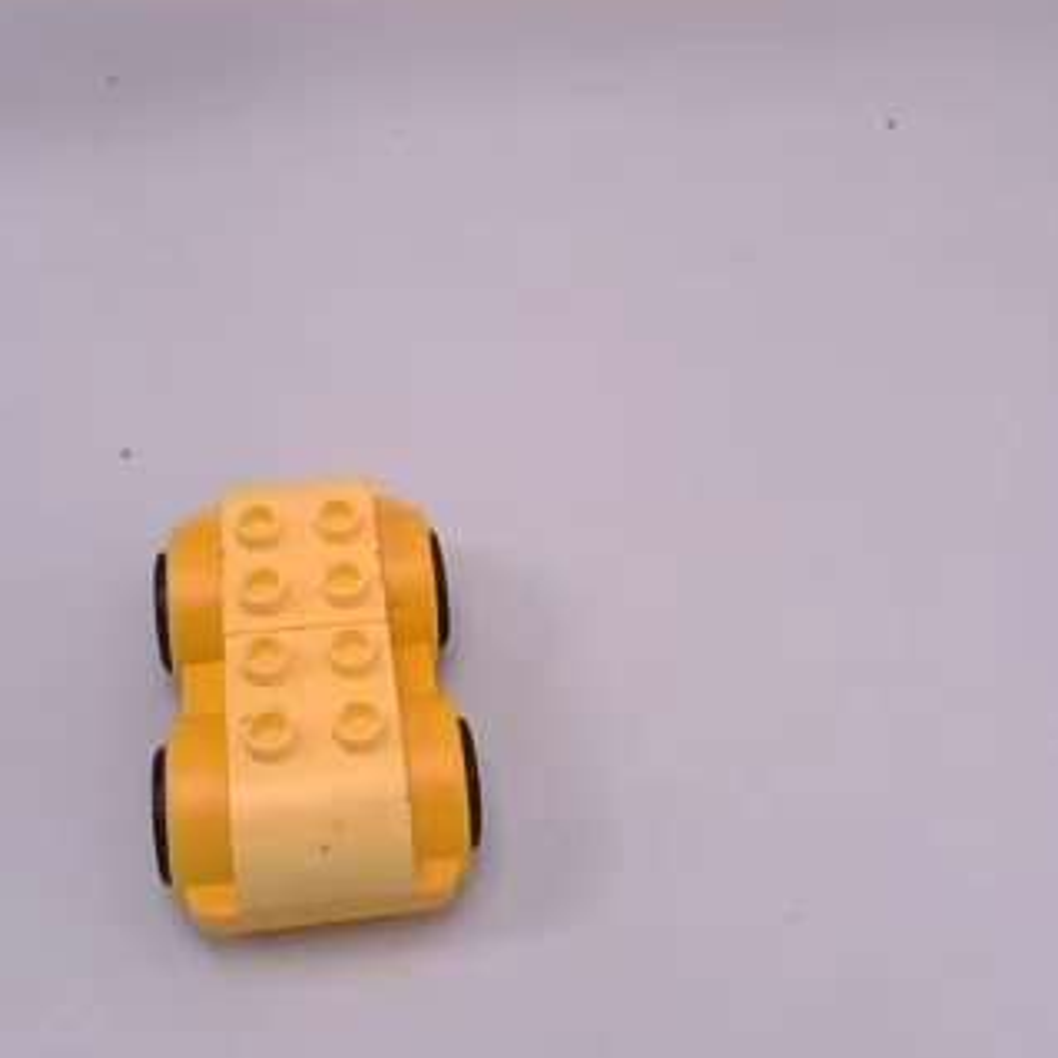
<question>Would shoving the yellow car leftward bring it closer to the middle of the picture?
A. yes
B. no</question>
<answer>B</answer>
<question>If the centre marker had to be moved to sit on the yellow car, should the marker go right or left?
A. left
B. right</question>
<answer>A</answer>
